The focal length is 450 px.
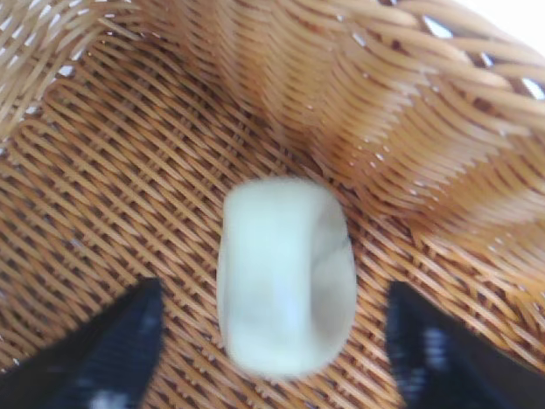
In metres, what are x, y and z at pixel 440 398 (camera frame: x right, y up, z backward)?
(0.034, -0.039, -0.092)

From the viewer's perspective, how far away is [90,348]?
8.3 centimetres

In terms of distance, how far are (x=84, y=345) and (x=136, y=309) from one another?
1.9cm

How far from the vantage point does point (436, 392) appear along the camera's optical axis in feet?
0.305

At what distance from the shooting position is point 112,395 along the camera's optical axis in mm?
91

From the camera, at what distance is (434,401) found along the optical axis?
94mm

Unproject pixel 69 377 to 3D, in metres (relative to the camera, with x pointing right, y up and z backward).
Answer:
(-0.032, -0.028, -0.073)

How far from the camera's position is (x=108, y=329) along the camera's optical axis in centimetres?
9.0

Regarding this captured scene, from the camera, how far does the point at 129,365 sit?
0.100 m

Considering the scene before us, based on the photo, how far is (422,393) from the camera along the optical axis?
100 mm

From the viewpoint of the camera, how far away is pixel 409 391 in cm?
10.7

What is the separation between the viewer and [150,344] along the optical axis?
113 mm

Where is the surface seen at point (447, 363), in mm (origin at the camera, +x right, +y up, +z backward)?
(34, -31, -88)

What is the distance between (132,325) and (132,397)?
1.7cm
